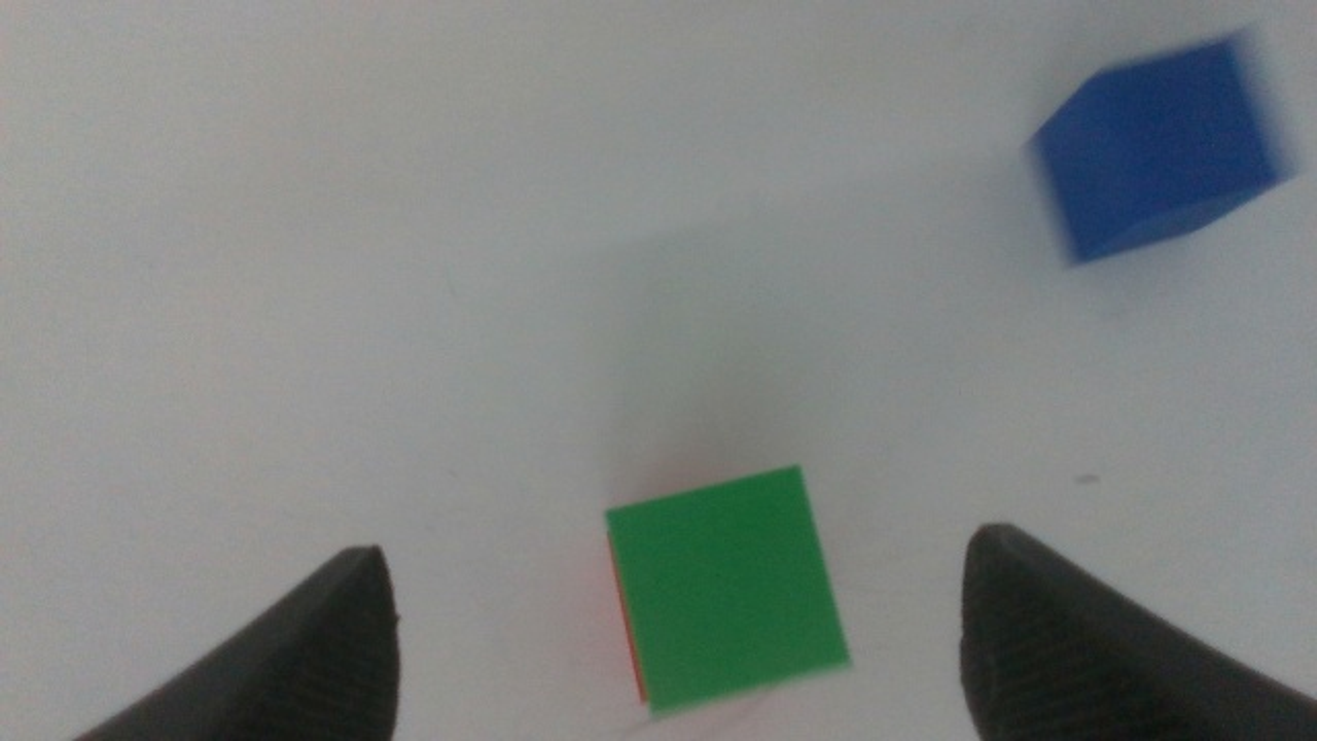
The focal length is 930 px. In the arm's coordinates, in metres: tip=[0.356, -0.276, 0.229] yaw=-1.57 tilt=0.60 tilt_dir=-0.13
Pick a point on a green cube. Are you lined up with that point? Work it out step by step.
Green cube: at (725, 587)
Where the gripper would land if lowered vertically: (648, 605)
Gap right in the picture ≈ 0.017 m
Gap up in the picture ≈ 0.004 m
Picture right, in the arm's axes = (cos(yaw), sin(yaw)) = (cos(-1.57), sin(-1.57)) = (0.001, -1.000)
Picture up, in the arm's axes = (-sin(yaw), cos(yaw)) = (1.000, 0.001)
Move = gap right × picture right + gap up × picture up = 0.017 × (0.001, -1.000) + 0.004 × (1.000, 0.001) = (0.004, -0.017) m
Goal = tip + move = (0.356, -0.276) + (0.004, -0.017) = (0.360, -0.293) m
Distance to move = √(0.004² + (-0.017)²) = 0.017 m
Lined up (within 0.02 m)? 0.017 < 0.02, so yes
